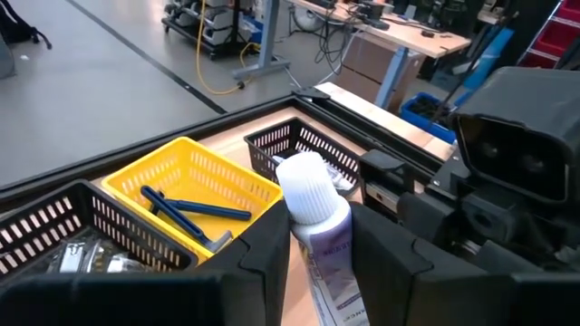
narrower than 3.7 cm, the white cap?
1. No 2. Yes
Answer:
2. Yes
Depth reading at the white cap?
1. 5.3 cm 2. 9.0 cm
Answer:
2. 9.0 cm
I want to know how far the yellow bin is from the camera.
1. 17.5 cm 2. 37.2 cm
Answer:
2. 37.2 cm
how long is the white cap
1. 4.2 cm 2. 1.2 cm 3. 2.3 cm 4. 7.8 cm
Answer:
3. 2.3 cm
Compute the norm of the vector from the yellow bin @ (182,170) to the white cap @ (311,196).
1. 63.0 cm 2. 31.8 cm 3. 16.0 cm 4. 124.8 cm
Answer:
2. 31.8 cm
